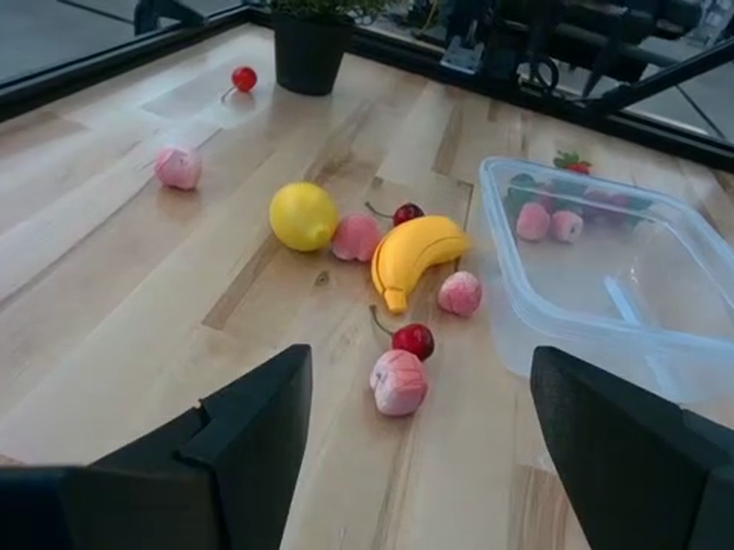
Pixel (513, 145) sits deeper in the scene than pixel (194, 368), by 13 inches.
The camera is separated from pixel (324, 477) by 10 inches.
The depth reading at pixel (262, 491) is 3 inches.
